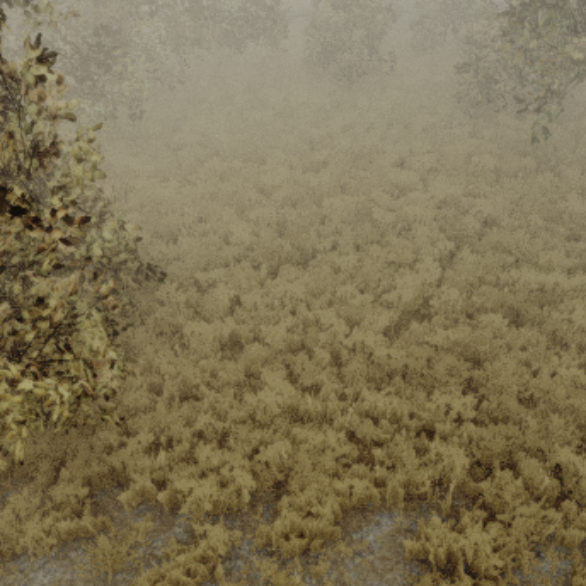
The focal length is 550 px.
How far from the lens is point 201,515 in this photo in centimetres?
632

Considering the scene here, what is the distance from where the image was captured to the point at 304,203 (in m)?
13.0

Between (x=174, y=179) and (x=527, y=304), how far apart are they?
895cm

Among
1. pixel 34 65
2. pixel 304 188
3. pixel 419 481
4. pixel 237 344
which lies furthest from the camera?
pixel 304 188

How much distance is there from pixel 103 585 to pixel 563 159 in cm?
1500

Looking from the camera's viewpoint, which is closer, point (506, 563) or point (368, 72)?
point (506, 563)

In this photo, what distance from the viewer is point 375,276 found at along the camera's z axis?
10395 millimetres

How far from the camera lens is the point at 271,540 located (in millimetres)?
6195

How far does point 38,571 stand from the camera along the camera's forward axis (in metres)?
5.86

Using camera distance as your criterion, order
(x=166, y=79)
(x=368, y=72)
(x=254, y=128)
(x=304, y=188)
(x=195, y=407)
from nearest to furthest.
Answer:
1. (x=195, y=407)
2. (x=304, y=188)
3. (x=254, y=128)
4. (x=166, y=79)
5. (x=368, y=72)

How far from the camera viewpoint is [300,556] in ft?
20.0

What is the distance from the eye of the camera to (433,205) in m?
13.0

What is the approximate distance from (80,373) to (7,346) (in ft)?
2.50

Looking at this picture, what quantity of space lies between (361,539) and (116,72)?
1312 cm

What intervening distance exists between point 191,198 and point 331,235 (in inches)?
144

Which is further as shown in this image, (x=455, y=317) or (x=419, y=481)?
(x=455, y=317)

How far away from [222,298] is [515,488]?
18.2 feet

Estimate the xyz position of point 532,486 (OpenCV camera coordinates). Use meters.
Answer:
(2.94, 2.41, 6.80)

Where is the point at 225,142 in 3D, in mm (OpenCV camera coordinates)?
(-2058, -4433, 16415)

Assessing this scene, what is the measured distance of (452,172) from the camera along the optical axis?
1461cm

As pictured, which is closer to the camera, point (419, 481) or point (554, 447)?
point (419, 481)

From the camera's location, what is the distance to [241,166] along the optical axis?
1512 centimetres

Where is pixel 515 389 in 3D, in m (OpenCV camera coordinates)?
(3.11, 1.38, 7.83)
